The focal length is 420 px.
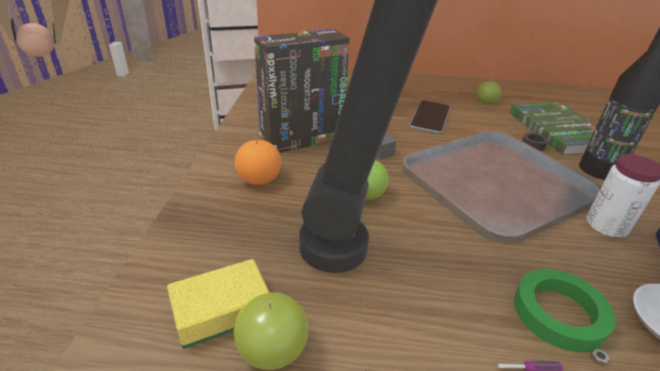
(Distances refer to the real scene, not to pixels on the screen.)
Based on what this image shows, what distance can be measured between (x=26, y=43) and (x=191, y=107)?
2.17 m

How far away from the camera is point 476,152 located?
87.8 cm

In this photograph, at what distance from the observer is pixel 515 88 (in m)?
1.19

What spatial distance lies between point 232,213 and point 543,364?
0.48 meters

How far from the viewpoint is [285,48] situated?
0.73m

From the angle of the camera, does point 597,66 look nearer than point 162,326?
No

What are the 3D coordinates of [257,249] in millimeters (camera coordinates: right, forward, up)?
(-108, 624, -94)

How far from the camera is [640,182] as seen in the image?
618 mm

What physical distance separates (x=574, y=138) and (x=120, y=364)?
923 mm

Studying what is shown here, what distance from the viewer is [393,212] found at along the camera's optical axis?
0.71 m

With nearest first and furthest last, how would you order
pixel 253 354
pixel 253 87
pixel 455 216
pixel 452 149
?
1. pixel 253 354
2. pixel 455 216
3. pixel 452 149
4. pixel 253 87

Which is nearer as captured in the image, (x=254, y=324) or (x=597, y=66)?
(x=254, y=324)

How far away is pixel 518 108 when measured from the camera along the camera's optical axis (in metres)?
1.02

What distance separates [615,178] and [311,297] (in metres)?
0.49

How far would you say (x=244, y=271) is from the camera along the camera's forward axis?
1.758ft

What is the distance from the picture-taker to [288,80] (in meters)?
0.77

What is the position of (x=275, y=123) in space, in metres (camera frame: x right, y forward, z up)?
(-0.104, 0.806, 0.119)

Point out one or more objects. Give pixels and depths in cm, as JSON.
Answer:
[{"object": "phone", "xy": [430, 117], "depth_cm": 99.3}, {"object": "jar", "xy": [624, 195], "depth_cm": 63.4}, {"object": "box", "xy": [300, 86], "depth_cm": 78.8}, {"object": "tray", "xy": [501, 185], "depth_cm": 78.4}]
